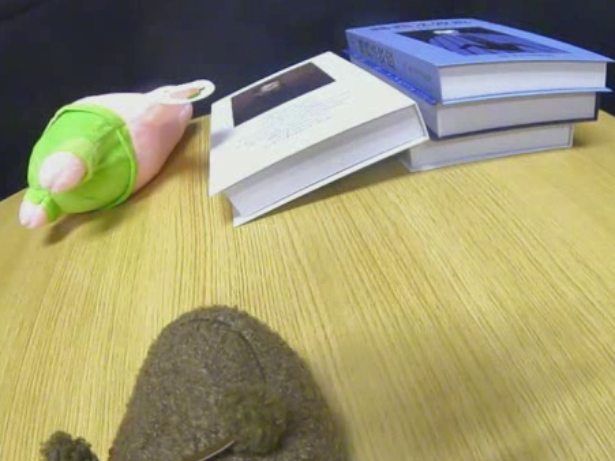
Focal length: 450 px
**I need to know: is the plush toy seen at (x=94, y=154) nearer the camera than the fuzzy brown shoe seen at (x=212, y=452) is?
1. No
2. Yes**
1. No

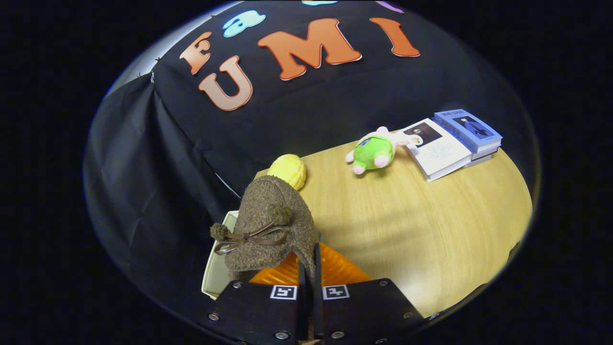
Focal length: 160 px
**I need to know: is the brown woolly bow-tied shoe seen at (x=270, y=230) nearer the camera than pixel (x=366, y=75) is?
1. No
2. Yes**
2. Yes

